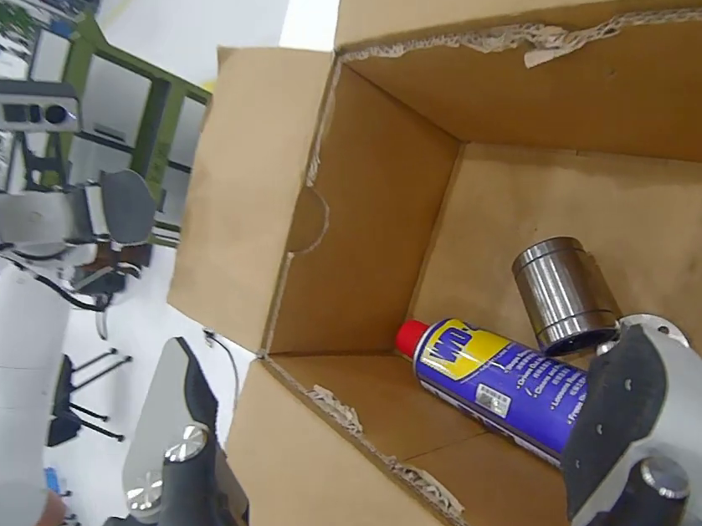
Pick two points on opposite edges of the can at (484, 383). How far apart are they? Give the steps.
Real span: about 6.0 cm
Edge pixels: (472, 415), (502, 337)
Apparent span = sqrt((502 - 472)^2 + (415 - 337)^2) = 84 px
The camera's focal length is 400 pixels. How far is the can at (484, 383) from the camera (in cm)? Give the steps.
Depth = focal length * real span / apparent span = 400 * 6.0 / 84 = 28.6 cm
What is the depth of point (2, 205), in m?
0.293
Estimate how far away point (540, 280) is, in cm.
26.8
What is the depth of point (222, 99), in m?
0.313
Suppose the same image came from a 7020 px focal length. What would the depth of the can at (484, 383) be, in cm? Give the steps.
Depth = focal length * real span / apparent span = 7020 * 6.0 / 84 = 501.4 cm
